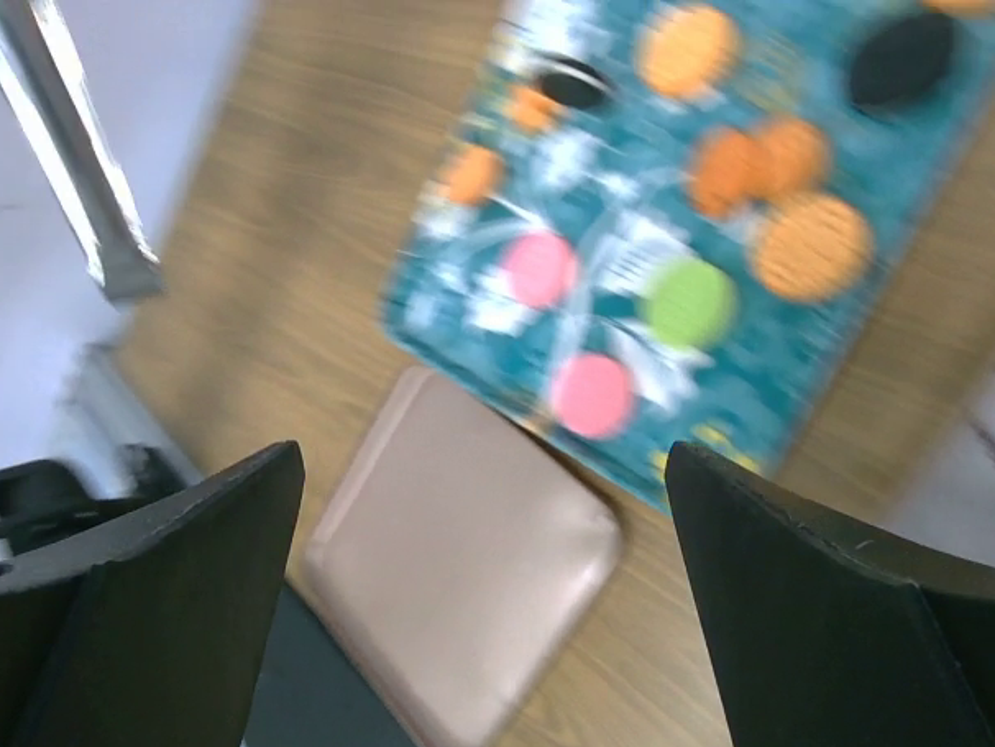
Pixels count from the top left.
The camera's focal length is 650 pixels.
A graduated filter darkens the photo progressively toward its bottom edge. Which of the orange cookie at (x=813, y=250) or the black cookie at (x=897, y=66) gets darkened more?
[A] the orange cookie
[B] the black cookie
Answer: [A] the orange cookie
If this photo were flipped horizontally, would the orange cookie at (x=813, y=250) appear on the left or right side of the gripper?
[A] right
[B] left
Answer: [B] left
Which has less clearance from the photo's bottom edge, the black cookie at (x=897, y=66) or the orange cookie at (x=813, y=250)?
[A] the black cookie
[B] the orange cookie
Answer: [B] the orange cookie
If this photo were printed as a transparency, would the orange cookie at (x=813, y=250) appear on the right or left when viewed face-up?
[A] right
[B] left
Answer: [A] right
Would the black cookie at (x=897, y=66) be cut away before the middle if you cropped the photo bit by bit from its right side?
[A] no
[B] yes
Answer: [B] yes
